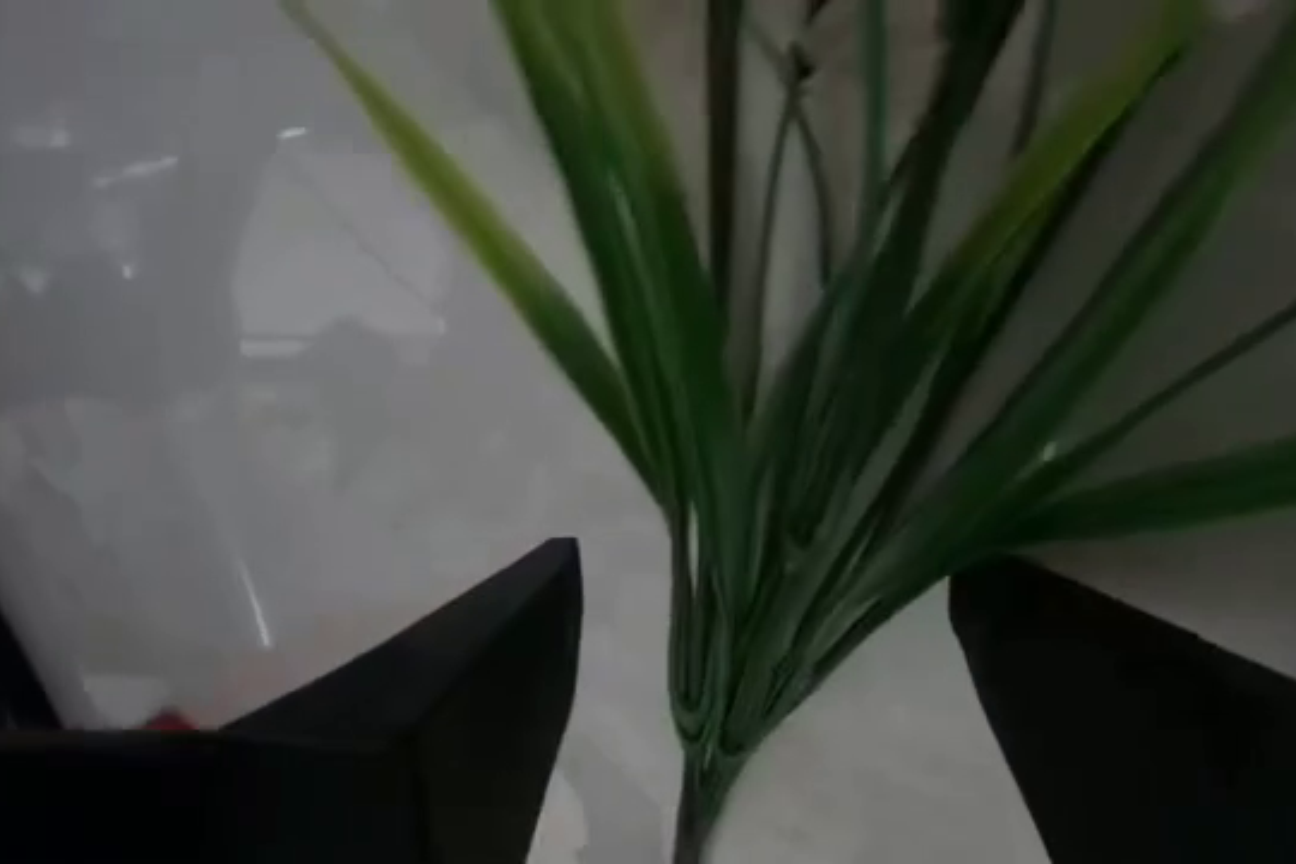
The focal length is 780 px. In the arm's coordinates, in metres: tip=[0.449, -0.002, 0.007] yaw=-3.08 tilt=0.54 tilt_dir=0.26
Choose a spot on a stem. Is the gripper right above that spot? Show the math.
Stem: pixel (723, 529)
Going straight down, the gripper lands at: (822, 520)
Offset right in the picture ~ -0.014 m
Offset up in the picture ~ -0.004 m
Picture right, in the arm's axes = (cos(yaw), sin(yaw)) = (cos(-3.08), sin(-3.08)) = (-0.998, -0.062)
Picture up, in the arm's axes = (-sin(yaw), cos(yaw)) = (0.062, -0.998)
Move = offset right * picture right + offset up * picture up = -0.014 * (-0.998, -0.062) + (-0.004) * (0.062, -0.998) = (0.014, 0.005) m
Goal = tip + move = (0.449, -0.002) + (0.014, 0.005) = (0.463, 0.003) m
Length of the move = sqrt(0.014**2 + 0.005**2) = 0.015 m
Lined up (within 0.02 m)? 0.015 < 0.02, so yes
